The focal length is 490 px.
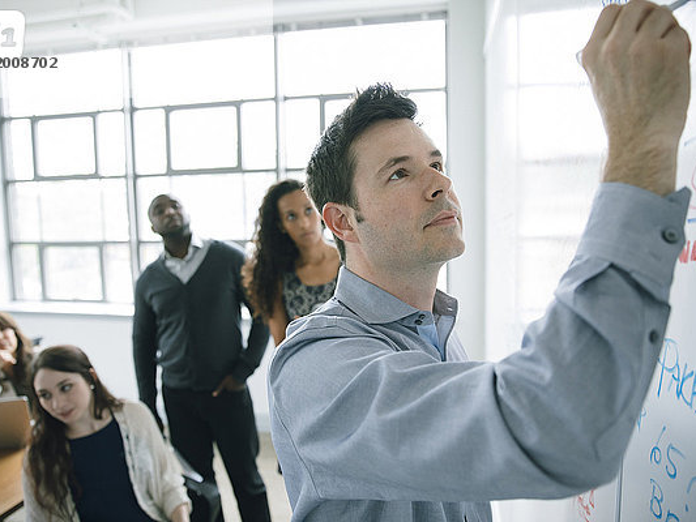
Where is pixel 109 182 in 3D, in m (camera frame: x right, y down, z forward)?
(-2.31, -0.76, 4.81)

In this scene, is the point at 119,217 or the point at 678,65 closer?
the point at 678,65

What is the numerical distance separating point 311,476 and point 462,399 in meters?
0.26

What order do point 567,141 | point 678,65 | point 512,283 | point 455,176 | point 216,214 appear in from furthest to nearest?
point 216,214, point 455,176, point 512,283, point 567,141, point 678,65

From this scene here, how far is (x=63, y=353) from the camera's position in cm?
194

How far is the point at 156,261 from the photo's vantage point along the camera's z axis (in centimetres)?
253

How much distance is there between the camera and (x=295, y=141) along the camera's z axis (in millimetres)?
4309

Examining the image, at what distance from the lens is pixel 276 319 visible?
7.39 ft

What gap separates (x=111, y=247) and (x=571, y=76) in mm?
4829

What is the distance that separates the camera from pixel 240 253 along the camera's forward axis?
2566mm

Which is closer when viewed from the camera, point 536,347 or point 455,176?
point 536,347

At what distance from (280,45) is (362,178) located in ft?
12.4

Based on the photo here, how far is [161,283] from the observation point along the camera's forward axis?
8.03ft

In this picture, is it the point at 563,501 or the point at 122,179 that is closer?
the point at 563,501

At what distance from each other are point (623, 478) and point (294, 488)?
480 mm

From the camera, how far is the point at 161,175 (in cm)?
462

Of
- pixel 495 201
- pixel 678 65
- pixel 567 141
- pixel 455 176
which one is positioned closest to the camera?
pixel 678 65

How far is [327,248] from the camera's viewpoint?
228 cm

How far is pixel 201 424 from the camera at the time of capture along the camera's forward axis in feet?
8.06

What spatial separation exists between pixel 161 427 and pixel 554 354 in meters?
2.59

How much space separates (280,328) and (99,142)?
11.8 ft

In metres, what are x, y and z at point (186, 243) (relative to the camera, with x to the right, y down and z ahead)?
(-0.82, -0.09, 2.50)

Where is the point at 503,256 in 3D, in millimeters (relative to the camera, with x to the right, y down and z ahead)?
(730, -21, 2316)
